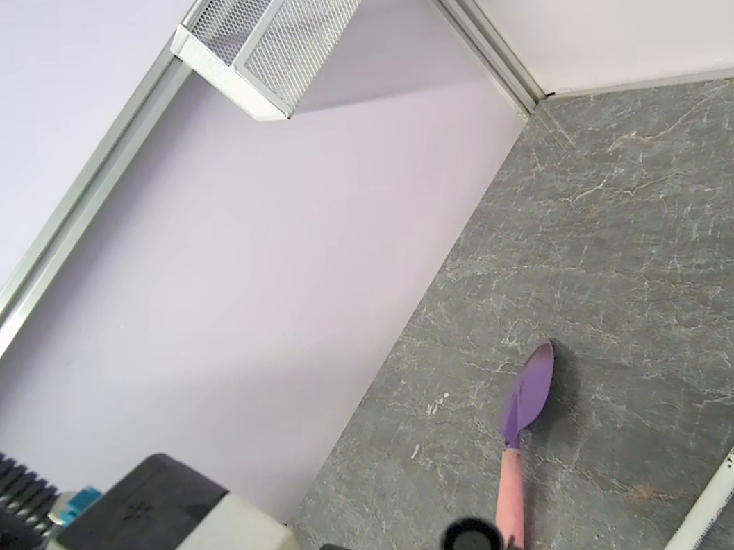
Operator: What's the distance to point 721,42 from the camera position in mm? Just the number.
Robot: 407
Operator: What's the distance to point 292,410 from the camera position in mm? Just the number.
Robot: 666
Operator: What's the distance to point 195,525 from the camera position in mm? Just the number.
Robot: 116
